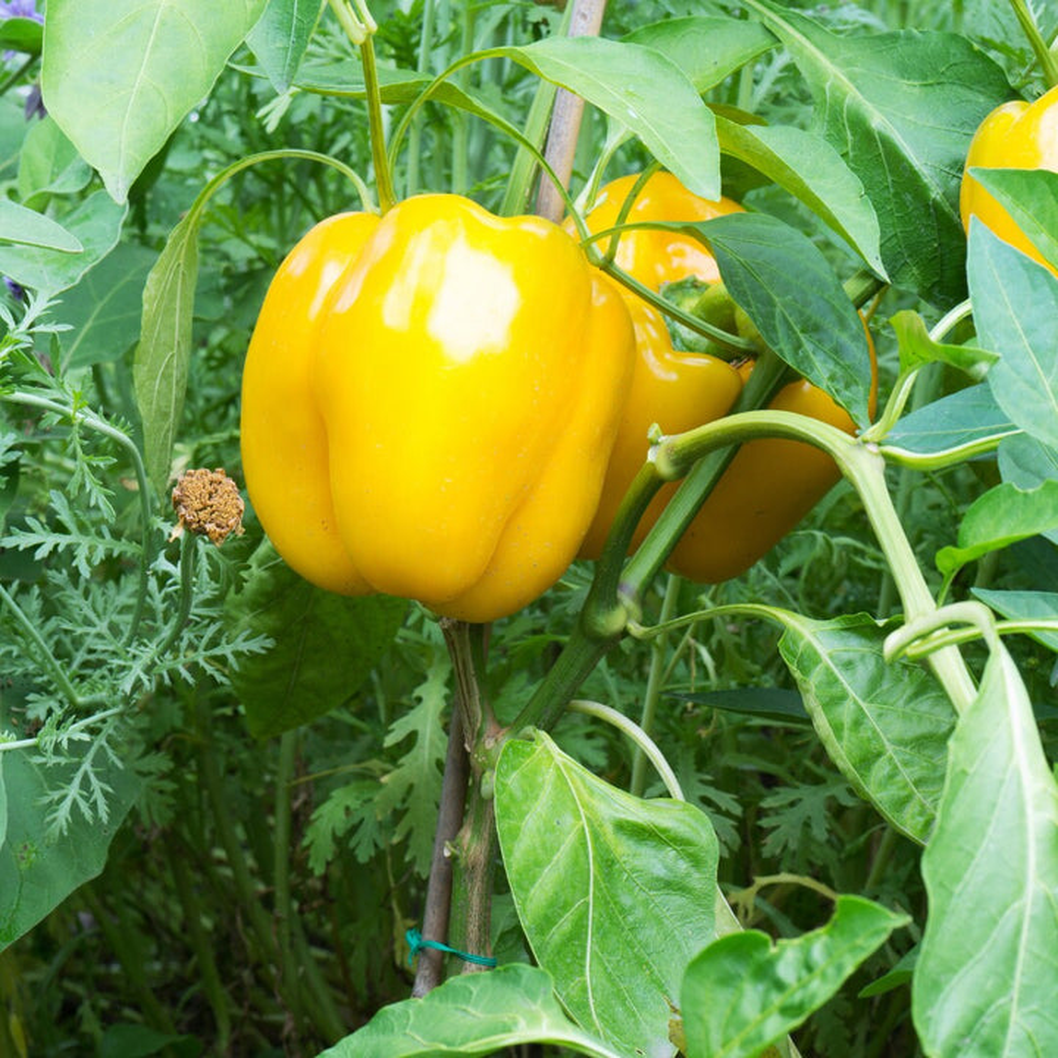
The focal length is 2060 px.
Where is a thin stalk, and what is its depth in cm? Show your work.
Location: (444, 858)
Opposite edges: (420, 997), (462, 714)
Span in pixels = √((462 - 420)² + (997 - 714)²) = 286 px
Actual span ≈ 7.6 cm
Distance = focal length · actual span / span in pixels = 2060 · 7.6 / 286 = 54.7 cm
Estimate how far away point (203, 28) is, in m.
0.423
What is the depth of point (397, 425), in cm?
48.0
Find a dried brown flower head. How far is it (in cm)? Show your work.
Location: (207, 506)
Opposite edges: (181, 478), (237, 535)
Span in pixels = √((237 - 181)² + (535 - 478)²) = 80 px
Actual span ≈ 1.9 cm
Distance = focal length · actual span / span in pixels = 2060 · 1.9 / 80 = 48.9 cm
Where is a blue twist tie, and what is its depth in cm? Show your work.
Location: (441, 947)
Opposite edges: (404, 938), (495, 963)
Span in pixels = √((495 - 404)² + (963 - 938)²) = 94 px
Actual span ≈ 2.5 cm
Distance = focal length · actual span / span in pixels = 2060 · 2.5 / 94 = 54.8 cm
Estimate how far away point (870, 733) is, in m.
0.456
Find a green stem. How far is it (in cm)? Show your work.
Location: (870, 497)
Opposite edges: (729, 418), (973, 685)
Span in pixels = √((973 - 729)² + (685 - 418)²) = 362 px
Actual span ≈ 7.8 cm
Distance = focal length · actual span / span in pixels = 2060 · 7.8 / 362 = 44.4 cm
